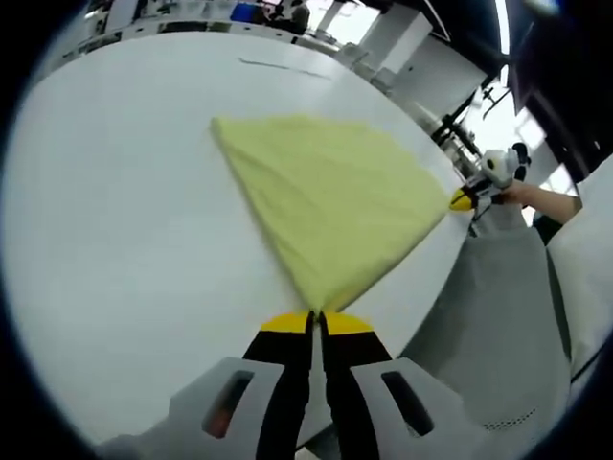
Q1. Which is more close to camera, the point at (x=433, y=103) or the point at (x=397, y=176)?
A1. the point at (x=397, y=176)

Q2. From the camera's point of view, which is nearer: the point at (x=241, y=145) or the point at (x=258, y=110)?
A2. the point at (x=241, y=145)

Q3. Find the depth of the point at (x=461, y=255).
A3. 30.2 centimeters

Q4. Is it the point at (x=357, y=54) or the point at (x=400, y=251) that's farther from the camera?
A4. the point at (x=357, y=54)

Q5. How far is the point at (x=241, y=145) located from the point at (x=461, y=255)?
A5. 38.7 centimeters

